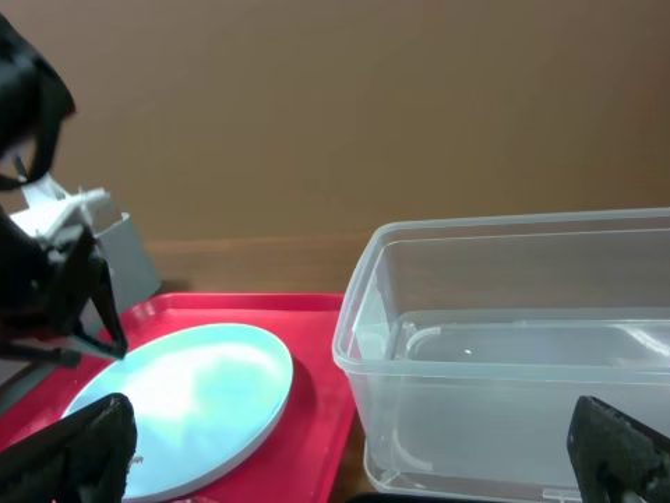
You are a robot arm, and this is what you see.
Lateral shift needed to align the end effector with the red tray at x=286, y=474? I need it in cm.
4.3 to the left
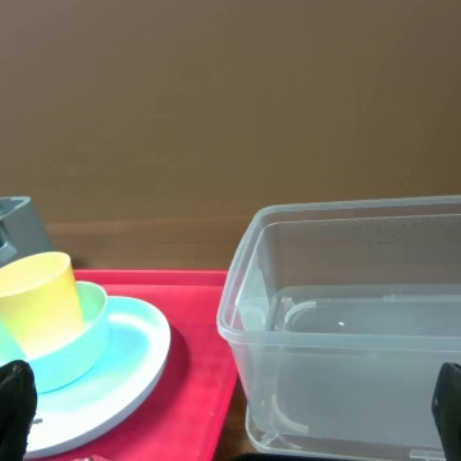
Lateral shift needed to align the end effector with the yellow cup? I need it in cm.
16.7 to the left
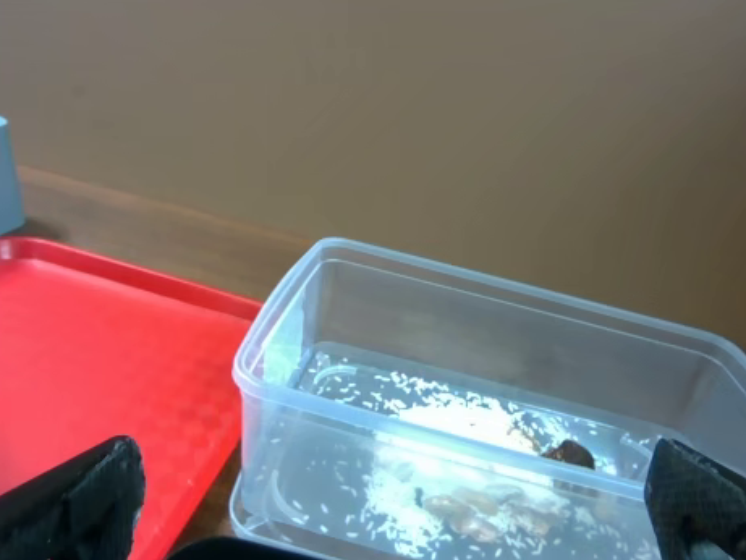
Lateral shift needed to align the end effector with the red tray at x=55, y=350? I need it in cm.
24.1 to the left
